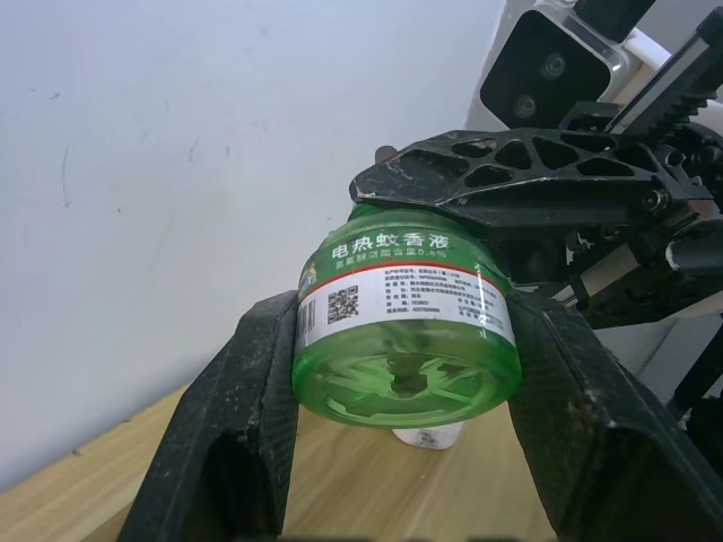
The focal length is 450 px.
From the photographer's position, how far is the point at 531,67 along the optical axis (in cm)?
13.8

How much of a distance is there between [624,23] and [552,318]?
0.104m

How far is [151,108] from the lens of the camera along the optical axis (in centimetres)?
27.7

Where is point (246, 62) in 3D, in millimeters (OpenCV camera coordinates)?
(-80, -150, 324)

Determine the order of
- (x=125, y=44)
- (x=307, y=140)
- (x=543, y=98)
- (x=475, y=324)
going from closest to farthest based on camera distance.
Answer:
(x=475, y=324) → (x=543, y=98) → (x=125, y=44) → (x=307, y=140)

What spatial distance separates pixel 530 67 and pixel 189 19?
22.5cm

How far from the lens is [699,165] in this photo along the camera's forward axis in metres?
0.110

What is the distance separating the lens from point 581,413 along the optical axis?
0.200ft

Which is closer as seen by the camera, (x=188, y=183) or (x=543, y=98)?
(x=543, y=98)

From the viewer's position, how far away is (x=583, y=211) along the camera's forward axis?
9.7 centimetres

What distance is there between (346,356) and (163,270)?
1.004 feet

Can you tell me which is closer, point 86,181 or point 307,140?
point 86,181

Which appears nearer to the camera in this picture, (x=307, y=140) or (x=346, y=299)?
(x=346, y=299)

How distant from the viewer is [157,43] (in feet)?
0.860

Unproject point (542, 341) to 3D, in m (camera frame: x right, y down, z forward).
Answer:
(0.030, 0.012, 0.072)

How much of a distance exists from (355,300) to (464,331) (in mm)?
18

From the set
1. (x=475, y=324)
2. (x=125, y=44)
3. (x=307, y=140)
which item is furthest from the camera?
(x=307, y=140)

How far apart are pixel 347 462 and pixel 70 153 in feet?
0.851

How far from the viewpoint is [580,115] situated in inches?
4.71

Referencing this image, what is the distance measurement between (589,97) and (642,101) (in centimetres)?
2.3

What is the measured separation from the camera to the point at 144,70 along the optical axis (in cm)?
26.3

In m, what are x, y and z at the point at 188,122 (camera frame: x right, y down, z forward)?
(-0.115, -0.099, 0.303)

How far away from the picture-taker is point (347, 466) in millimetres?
307
